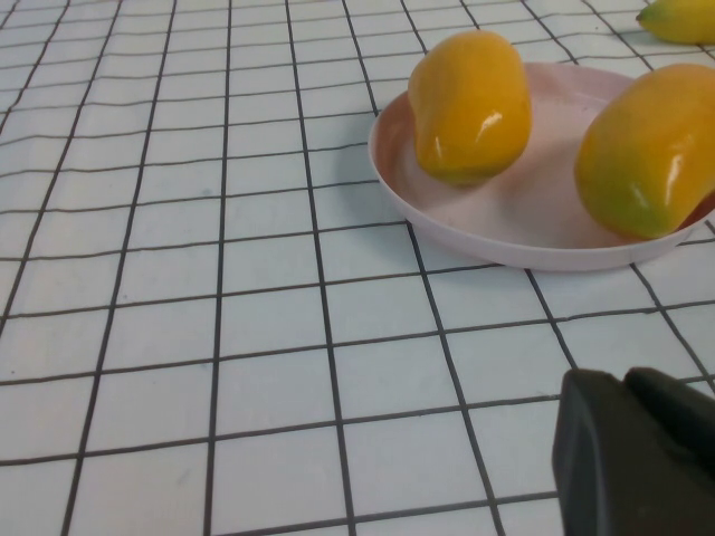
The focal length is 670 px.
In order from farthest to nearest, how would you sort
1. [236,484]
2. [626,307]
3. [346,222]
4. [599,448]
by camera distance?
[346,222]
[626,307]
[236,484]
[599,448]

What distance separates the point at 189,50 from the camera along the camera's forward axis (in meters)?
0.525

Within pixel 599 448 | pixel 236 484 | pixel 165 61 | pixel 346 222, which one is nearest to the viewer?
pixel 599 448

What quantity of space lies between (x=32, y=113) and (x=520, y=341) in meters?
0.366

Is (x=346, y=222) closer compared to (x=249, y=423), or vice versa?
(x=249, y=423)

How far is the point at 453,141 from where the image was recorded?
324 millimetres

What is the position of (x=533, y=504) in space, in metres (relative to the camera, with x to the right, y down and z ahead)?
(0.061, 0.078, 0.231)

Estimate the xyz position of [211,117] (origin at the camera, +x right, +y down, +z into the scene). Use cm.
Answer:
(-9.3, -10.5, 44.4)

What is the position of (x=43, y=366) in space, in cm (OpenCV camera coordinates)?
(-13.3, 3.9, 29.1)

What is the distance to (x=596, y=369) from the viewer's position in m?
0.273

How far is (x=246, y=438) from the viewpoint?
0.257m

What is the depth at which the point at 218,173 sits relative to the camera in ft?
1.293

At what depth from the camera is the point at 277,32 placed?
1.773 ft

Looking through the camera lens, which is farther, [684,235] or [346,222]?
[346,222]

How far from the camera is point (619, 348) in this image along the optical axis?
28.0 centimetres

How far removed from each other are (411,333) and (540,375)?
2.20 inches

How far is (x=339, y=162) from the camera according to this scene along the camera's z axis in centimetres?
39.6

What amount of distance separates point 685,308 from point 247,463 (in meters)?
0.196

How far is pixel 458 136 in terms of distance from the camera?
1.059 feet

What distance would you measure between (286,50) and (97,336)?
0.975 ft

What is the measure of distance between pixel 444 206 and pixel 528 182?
51 mm

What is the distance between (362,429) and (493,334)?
7.3 centimetres
